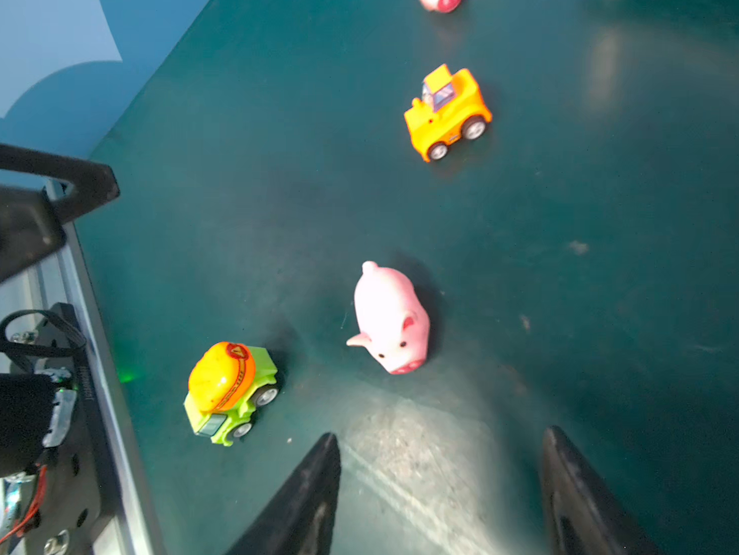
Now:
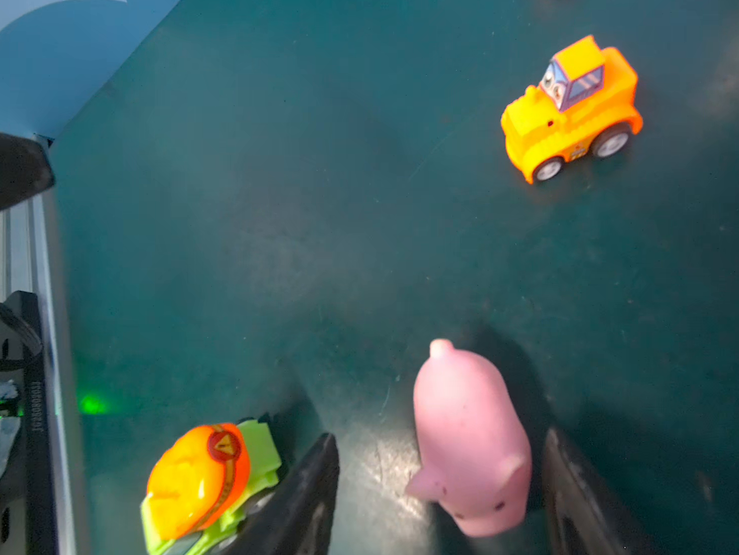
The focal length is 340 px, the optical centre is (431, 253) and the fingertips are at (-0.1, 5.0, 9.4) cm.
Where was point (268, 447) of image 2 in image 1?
[267, 360]
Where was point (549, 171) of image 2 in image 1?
[440, 153]
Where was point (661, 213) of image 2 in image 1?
[506, 170]
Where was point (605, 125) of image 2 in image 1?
[464, 118]
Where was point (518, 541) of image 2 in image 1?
[427, 376]
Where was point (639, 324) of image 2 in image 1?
[493, 238]
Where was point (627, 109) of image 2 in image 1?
[476, 106]
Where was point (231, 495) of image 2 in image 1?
[244, 382]
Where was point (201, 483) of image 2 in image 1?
[223, 374]
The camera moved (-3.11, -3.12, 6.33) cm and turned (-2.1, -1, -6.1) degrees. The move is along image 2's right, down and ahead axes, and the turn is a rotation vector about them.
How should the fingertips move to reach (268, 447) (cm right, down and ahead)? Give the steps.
Match in image 1: (267, 360)
Lens distortion: small
Without the rotation = (267, 360) rotated by (2.1, 1, 6.1) degrees = (266, 328)
Shift in y = 328 - 447 = -119 px
Pixels from centre = 328 - 253 = 75 px
Depth = (focal length * move down - pixels from centre * move ahead) / shift = (340 * (-3.12) - 75 * 6.33) / (-119) = (-1060.8 - 474.75) / (-119) = -1535.55 / (-119) = 12.9 cm
Right of the camera ≈ -6.2 cm
Down from the camera ≈ 6.9 cm
From the fingertips = (right, down, depth) - fingertips = (-6.2, 6.9, 12.9) - (-0.1, 5.0, 9.4) = (-6.1, 1.9, 3.5) cm
Would closing now pinch that exact spot? no
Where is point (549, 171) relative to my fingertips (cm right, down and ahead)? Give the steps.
Match in image 1: (440, 153)
Lens distortion: small
Without the rotation = (440, 153) rotated by (2.1, 1, 6.1) degrees = (457, 141)
Shift in x = 457 - 549 = -92 px
Pixels from centre = 457 - 431 = 26 px
Depth = (focal length * move right - pixels from centre * move ahead) / shift = (340 * (-3.11) - 26 * 6.33) / (-92) = (-1057.4 - 164.58) / (-92) = -1221.98 / (-92) = 13.3 cm
Right of the camera ≈ 4.6 cm
Down from the camera ≈ -3.0 cm
From the fingertips = (right, down, depth) - fingertips = (4.6, -3.0, 13.3) - (-0.1, 5.0, 9.4) = (4.7, -8.0, 3.9) cm
Would closing now pinch that exact spot? no
